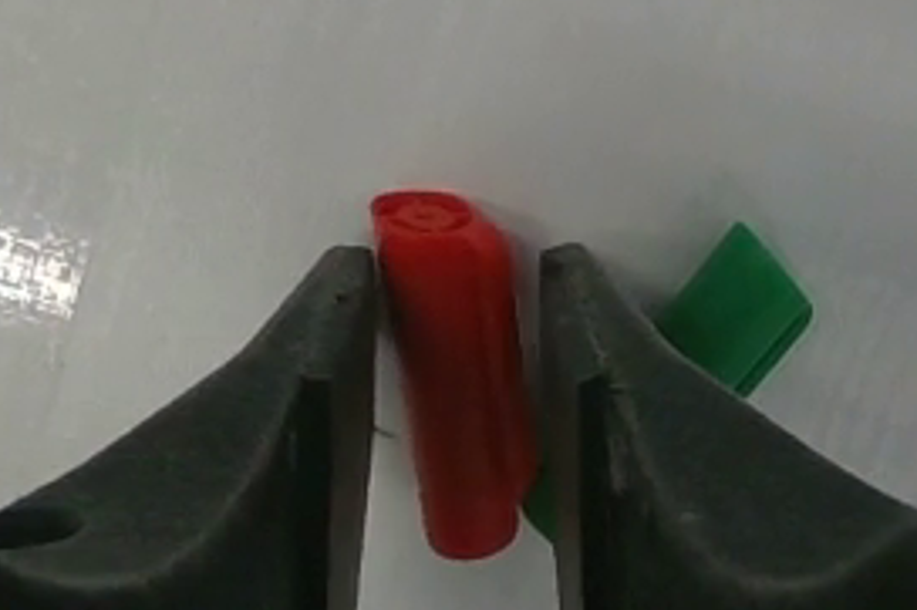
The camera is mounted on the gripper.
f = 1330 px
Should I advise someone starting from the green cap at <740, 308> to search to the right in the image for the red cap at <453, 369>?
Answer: no
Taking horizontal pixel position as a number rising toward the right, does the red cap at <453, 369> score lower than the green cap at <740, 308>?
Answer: yes
